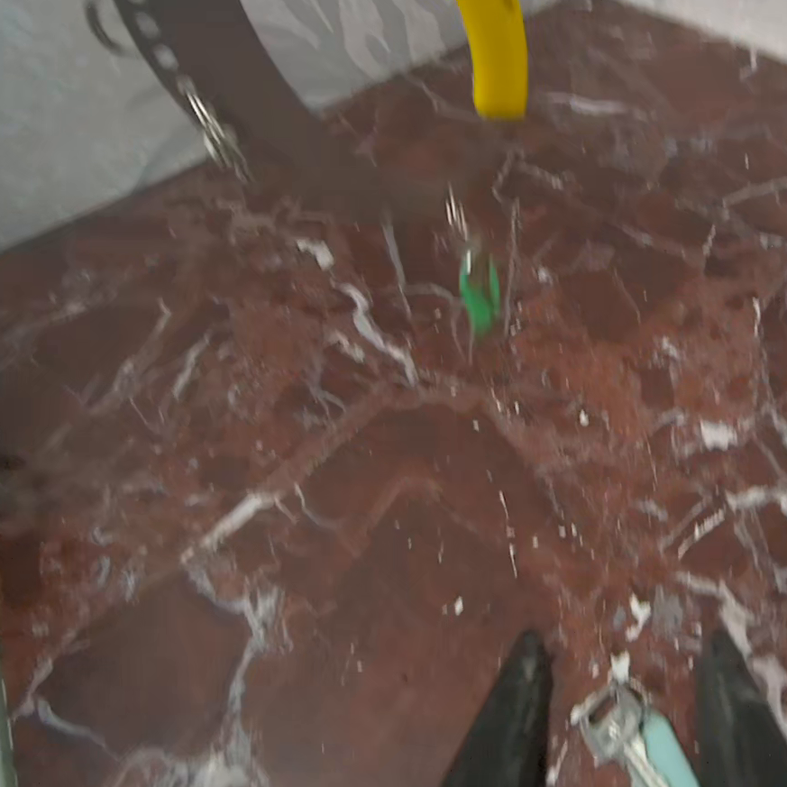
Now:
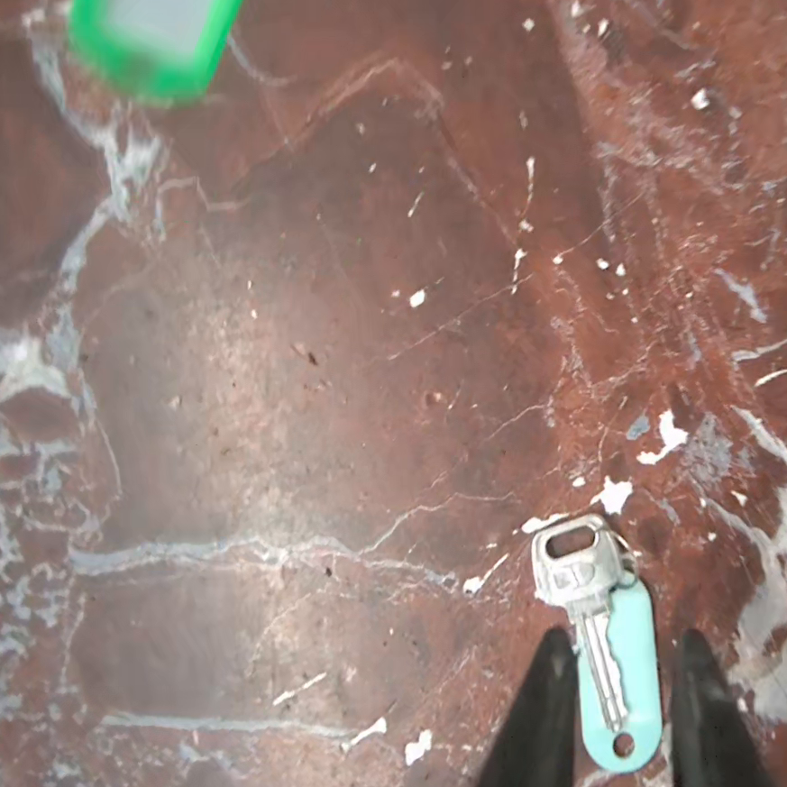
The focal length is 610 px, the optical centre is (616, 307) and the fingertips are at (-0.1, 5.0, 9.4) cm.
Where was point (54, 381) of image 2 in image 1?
[237, 777]
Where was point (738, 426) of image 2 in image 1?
[678, 585]
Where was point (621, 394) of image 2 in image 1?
[601, 602]
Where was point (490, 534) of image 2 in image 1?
[552, 736]
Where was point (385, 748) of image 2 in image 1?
out of view
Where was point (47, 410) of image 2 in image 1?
out of view
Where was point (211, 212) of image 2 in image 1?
[318, 617]
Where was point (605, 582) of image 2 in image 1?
[634, 722]
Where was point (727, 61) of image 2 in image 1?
[590, 392]
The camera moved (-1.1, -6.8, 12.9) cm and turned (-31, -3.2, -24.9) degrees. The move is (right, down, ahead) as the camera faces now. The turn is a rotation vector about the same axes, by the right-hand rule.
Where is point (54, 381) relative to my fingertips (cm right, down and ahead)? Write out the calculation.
Match in image 1: (237, 777)
Lens distortion: small
Corrected for the turn = (237, 777) rotated by (31, 3.2, 24.9) degrees = (265, 230)
Shift in x = 265 - 54 = 211 px
Pixels from centre = 265 - 616 = -351 px
Depth = (focal length · move right - pixels from centre · move ahead) / shift = (610 · (-1.1) - (-351) · 12.9) / 211 = (-671 - (-4527.9)) / 211 = 3856.9 / 211 = 18.3 cm
Right of the camera = (x - centre x) · depth / focal length = (54 - 616) · 18.3 / 610 = -16.9 cm
Down from the camera = (y - centre y) · depth / focal length = (381 - 307) · 18.3 / 610 = 2.2 cm
Offset = (right, down, depth) - fingertips = (-16.9, 2.2, 18.3) - (-0.1, 5.0, 9.4) = (-16.8, -2.8, 8.9) cm
If I closed now, would that point be between the fingertips? no
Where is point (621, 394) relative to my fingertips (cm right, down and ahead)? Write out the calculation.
Match in image 1: (601, 602)
Lens distortion: small, but non-square pixels can throw off triangulation
Depth ≈ 19.0 cm
Right of the camera ≈ 0.2 cm
Down from the camera ≈ 2.5 cm
Offset = (right, down, depth) - fingertips = (0.2, 2.5, 19.0) - (-0.1, 5.0, 9.4) = (0.3, -2.5, 9.6) cm
If I closed now, would that point be between the fingertips? no
